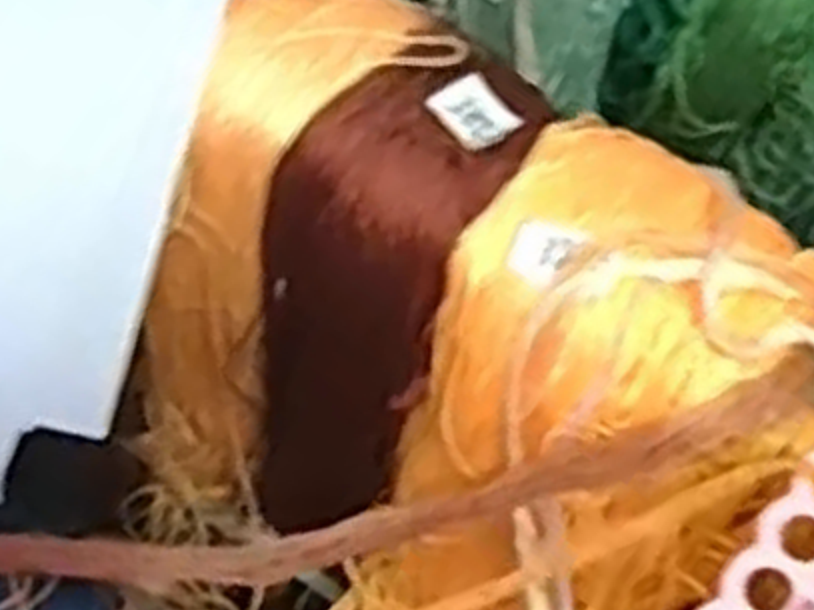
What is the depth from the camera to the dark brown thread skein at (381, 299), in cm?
46.5
